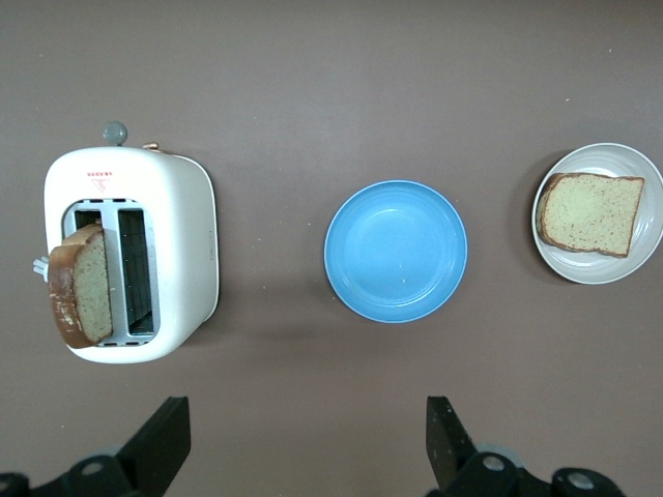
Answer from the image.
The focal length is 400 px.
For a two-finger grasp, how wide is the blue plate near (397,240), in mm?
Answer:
198
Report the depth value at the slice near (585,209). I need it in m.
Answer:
0.557
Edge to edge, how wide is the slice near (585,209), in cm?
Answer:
14.0
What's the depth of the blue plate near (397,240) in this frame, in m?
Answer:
0.567
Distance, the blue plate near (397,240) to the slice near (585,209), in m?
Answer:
0.267
